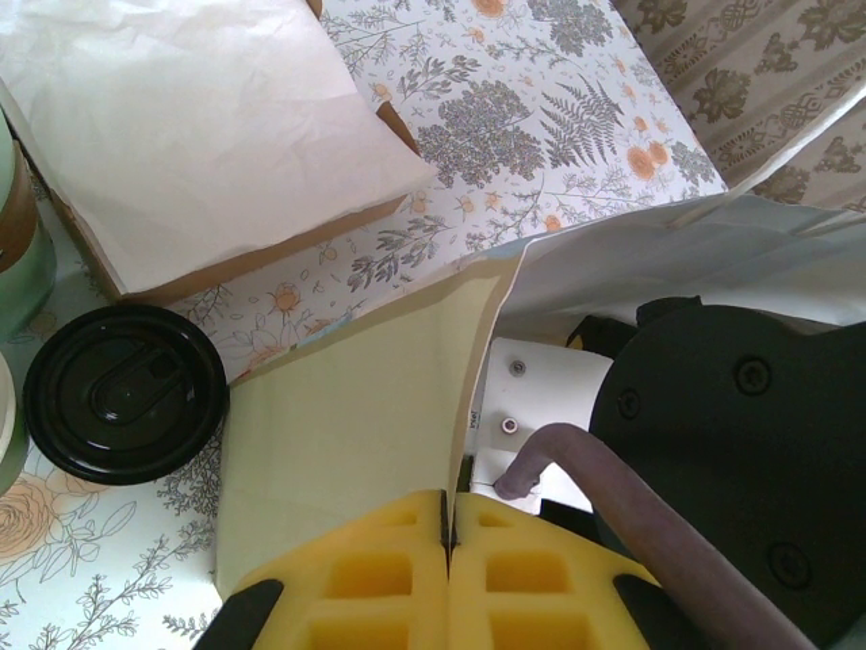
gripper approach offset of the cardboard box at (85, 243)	204 mm
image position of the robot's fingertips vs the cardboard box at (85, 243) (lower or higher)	lower
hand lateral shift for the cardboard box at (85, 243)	left 193 mm
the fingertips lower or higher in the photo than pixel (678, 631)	higher
